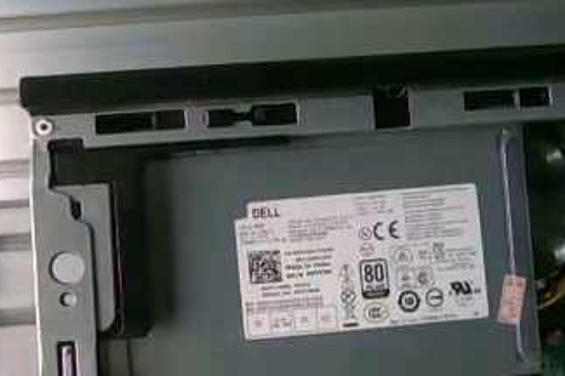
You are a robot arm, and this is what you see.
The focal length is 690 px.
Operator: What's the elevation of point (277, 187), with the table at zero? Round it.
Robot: Measured up from the table, point (277, 187) is at 16 cm.
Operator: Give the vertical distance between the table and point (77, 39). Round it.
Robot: Point (77, 39) is 0 cm above the table.
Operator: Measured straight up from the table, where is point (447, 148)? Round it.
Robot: Relative to the table, the height of point (447, 148) is 16 cm.
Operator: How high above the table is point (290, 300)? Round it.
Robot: Relative to the table, the height of point (290, 300) is 16 cm.
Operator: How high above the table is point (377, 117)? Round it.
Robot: Point (377, 117) is 17 cm above the table.
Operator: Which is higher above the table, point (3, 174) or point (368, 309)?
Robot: The one that's higher is point (368, 309).
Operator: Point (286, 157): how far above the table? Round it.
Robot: Relative to the table, the height of point (286, 157) is 16 cm.
